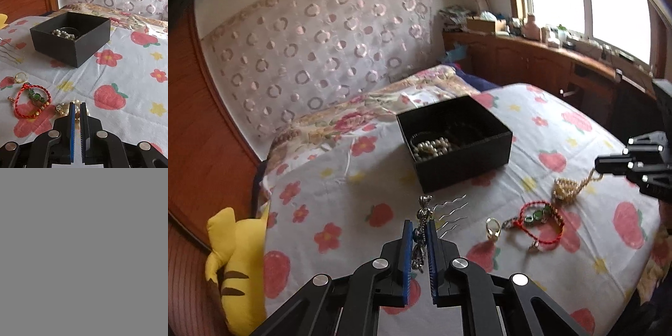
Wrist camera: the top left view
Q: Tell me how wide the box at pixel 76,47 is. No need to be exact.
A: Somewhere near 16 centimetres.
Q: How far into the scene is the strawberry-print sheet at pixel 145,79, counting from the camera? No need to be exact.
A: 22 centimetres.
Q: In the actual world, the box at pixel 76,47 is how far from the strawberry-print sheet at pixel 145,79? No need to be exact.
A: About 13 centimetres, straight-line.
